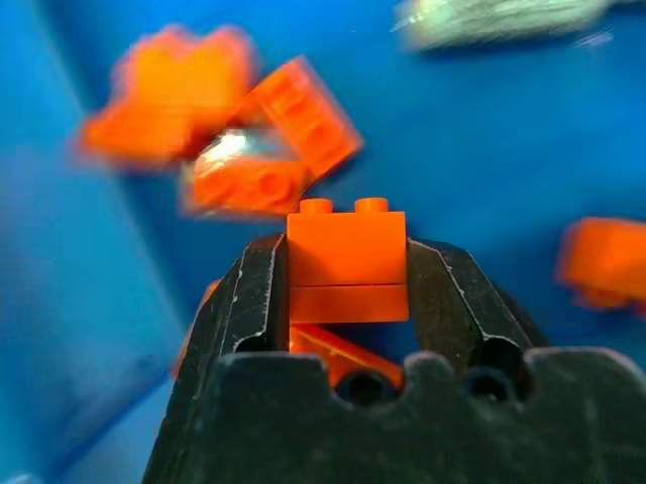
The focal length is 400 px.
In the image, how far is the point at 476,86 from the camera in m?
0.12

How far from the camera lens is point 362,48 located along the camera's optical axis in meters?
0.13

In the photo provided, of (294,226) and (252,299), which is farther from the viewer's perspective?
(294,226)

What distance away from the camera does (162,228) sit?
0.409ft

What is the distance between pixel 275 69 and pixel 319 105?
0.076 feet

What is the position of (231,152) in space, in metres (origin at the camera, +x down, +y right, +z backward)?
(-0.026, -0.025, -0.117)

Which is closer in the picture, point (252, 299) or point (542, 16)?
point (252, 299)

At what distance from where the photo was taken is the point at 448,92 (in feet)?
0.41

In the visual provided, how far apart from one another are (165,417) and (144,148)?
8.0 centimetres

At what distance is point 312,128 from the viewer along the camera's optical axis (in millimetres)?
114

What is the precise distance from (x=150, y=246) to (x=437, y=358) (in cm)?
9.7

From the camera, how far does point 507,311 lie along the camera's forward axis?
7.1cm

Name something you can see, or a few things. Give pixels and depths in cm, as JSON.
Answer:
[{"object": "orange brick", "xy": [348, 260], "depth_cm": 10.6}]

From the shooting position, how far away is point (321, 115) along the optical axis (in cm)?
11.5

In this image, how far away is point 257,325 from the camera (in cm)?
6.5

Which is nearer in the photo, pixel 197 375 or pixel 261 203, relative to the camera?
pixel 197 375

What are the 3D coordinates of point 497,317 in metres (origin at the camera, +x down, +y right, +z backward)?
(0.013, 0.031, -0.069)

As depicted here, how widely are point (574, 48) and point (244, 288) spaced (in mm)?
127
